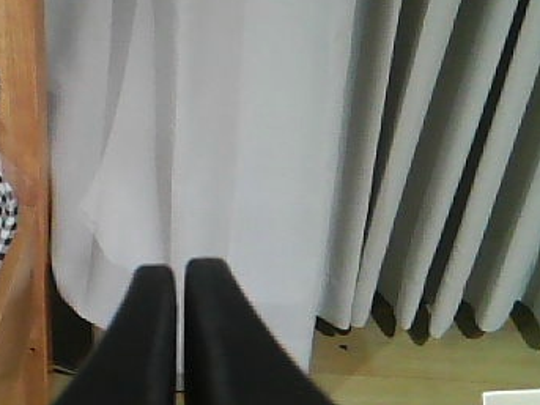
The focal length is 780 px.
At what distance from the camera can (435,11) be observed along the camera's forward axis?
1127 mm

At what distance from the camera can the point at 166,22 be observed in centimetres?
96.5

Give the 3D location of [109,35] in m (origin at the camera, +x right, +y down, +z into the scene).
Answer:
(-0.215, -0.224, 1.025)

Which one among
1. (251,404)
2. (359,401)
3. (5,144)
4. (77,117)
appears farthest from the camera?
(359,401)

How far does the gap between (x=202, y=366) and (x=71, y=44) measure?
38.66 inches

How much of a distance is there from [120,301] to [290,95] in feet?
1.255

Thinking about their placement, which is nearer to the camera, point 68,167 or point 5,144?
point 5,144

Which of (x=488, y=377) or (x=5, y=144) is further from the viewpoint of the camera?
(x=488, y=377)

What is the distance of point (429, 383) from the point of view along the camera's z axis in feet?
4.718

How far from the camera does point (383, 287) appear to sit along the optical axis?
1.494 metres

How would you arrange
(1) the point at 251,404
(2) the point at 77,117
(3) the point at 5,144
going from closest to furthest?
1. (1) the point at 251,404
2. (3) the point at 5,144
3. (2) the point at 77,117

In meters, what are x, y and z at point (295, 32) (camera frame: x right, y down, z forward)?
(0.034, -0.222, 1.020)

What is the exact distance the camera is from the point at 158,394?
0.083 meters

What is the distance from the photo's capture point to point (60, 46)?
1.010 meters

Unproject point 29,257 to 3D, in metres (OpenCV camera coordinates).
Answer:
(-0.316, 0.074, 1.017)

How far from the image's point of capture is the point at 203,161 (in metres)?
1.065

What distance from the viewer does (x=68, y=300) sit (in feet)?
3.682

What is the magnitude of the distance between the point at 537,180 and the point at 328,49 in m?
0.482

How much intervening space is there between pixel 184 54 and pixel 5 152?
0.859 ft

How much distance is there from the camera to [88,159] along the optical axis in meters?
1.082

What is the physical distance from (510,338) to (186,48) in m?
0.914

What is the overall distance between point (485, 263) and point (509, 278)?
44 millimetres

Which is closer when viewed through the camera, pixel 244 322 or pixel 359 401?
pixel 244 322
